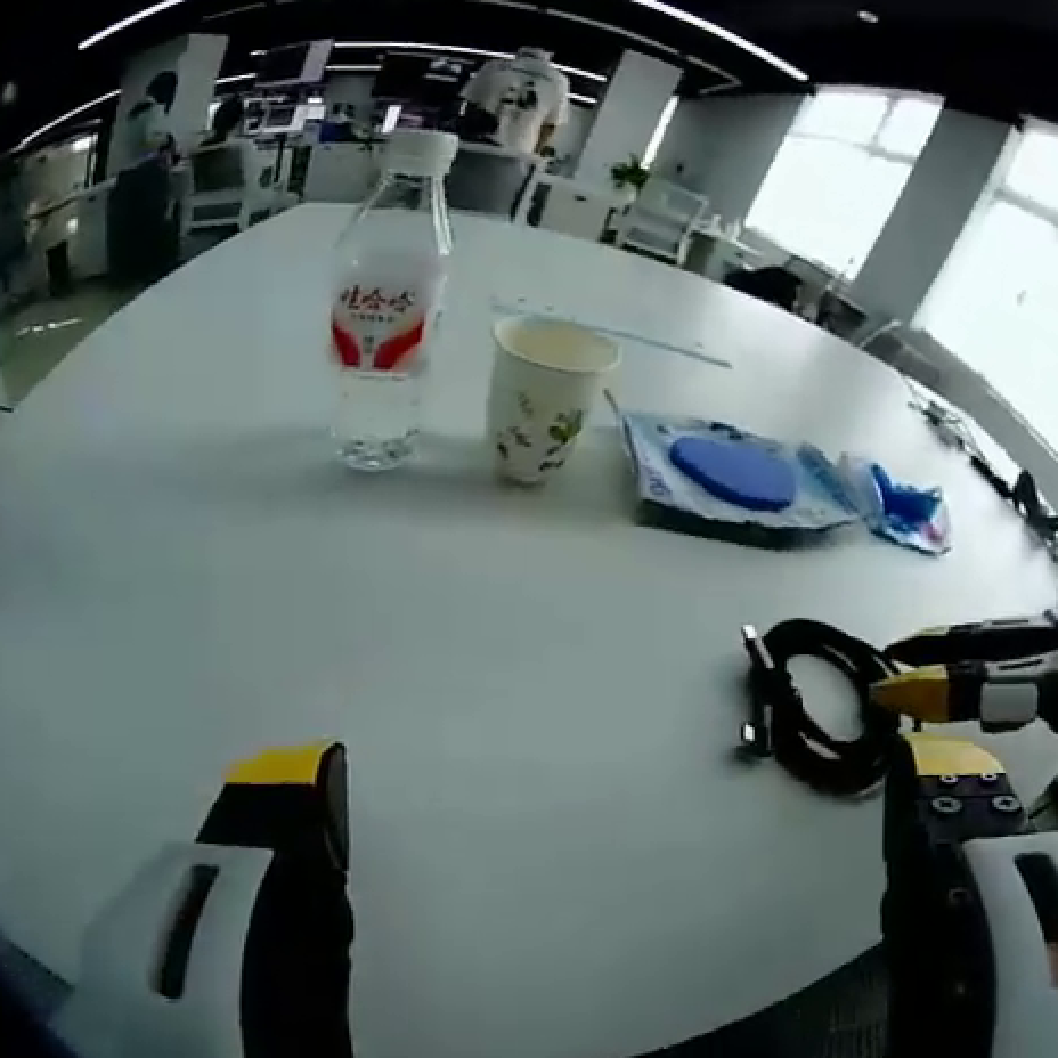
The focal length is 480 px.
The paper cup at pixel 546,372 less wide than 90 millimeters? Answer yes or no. yes
